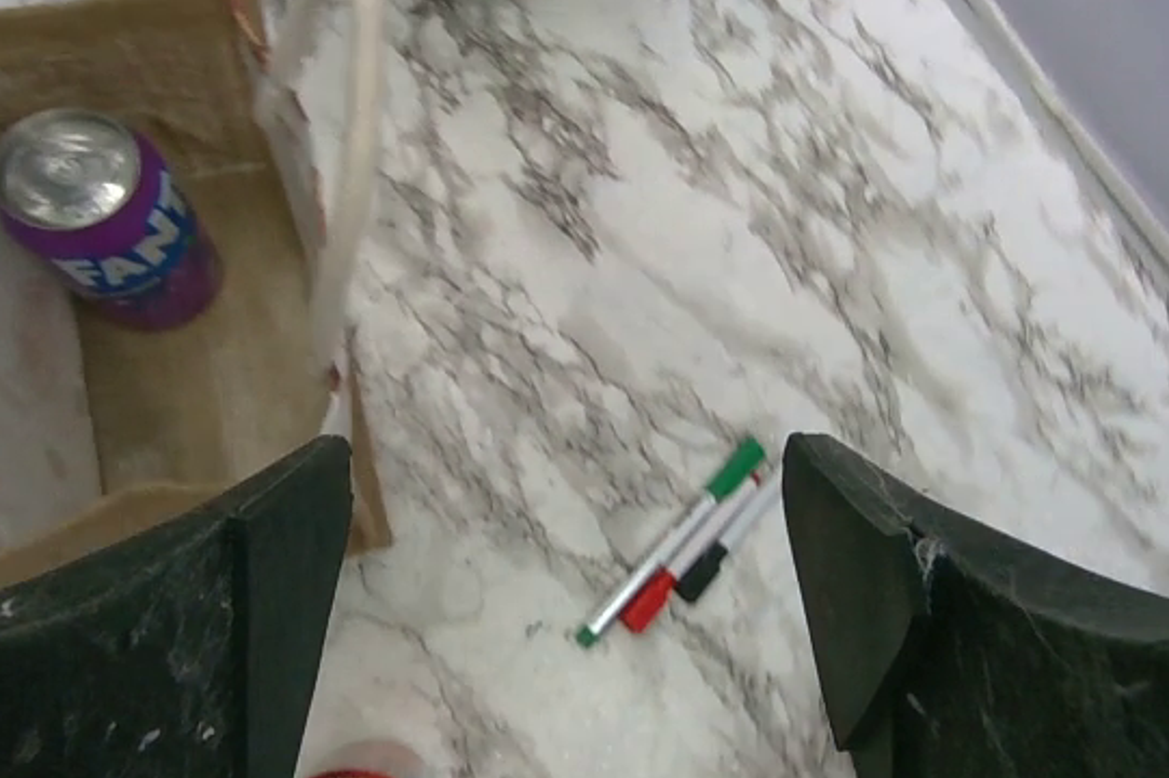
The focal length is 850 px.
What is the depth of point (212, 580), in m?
0.091
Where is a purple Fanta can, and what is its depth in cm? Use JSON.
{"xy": [91, 199], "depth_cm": 33.1}
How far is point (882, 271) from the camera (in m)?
0.514
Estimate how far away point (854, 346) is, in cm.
49.5
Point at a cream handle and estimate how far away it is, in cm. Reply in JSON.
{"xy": [292, 46], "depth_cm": 31.2}
